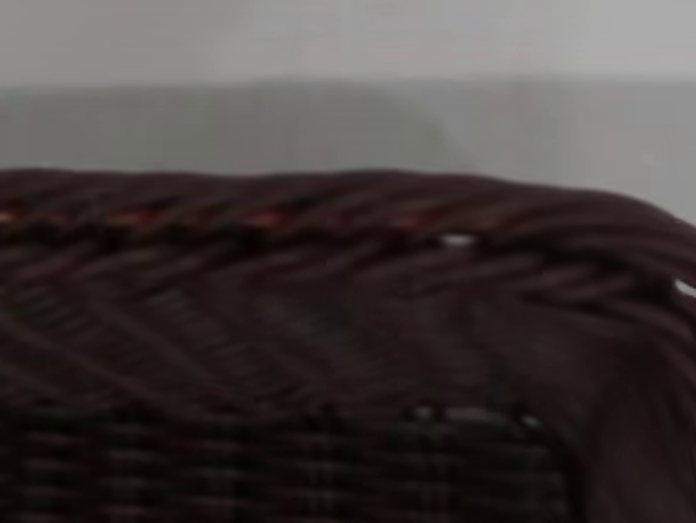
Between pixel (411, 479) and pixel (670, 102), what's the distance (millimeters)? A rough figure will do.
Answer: 95 millimetres
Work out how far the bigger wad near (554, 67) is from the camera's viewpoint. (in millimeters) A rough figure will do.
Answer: I can't see the bigger wad here.
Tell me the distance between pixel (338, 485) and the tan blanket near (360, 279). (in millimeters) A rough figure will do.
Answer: The camera can't see the tan blanket from here.
